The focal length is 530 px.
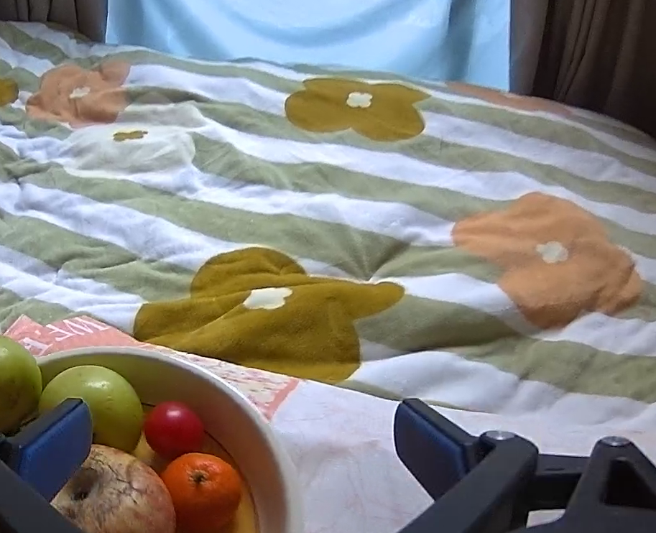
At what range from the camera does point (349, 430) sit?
0.29 m

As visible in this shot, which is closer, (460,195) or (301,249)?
(301,249)

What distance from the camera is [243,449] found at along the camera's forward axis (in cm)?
25.1

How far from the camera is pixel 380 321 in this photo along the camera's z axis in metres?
0.59

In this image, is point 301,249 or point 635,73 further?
point 635,73

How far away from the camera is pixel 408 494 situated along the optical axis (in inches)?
10.27

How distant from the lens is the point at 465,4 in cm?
128.8

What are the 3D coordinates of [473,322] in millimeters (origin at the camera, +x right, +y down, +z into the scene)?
(170, 64, 604)

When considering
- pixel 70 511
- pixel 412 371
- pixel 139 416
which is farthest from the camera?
pixel 412 371

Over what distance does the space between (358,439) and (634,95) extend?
4.300 feet

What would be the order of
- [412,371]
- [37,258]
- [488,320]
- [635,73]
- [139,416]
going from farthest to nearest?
1. [635,73]
2. [37,258]
3. [488,320]
4. [412,371]
5. [139,416]

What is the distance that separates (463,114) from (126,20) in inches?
40.75

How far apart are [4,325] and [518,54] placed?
1.29 m

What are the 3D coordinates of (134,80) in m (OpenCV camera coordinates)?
(-0.392, -0.392, 1.016)

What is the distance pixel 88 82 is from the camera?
3.410ft

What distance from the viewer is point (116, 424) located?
0.753 ft

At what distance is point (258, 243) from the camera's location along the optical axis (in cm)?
70.8

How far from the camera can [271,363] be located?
55.7 cm

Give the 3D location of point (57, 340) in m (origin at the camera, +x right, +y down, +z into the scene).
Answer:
(-0.177, 0.049, 0.319)

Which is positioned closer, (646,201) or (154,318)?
(154,318)

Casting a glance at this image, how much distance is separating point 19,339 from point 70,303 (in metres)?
0.30

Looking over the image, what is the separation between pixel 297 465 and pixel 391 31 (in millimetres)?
1320

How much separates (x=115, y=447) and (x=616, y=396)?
1.820 feet
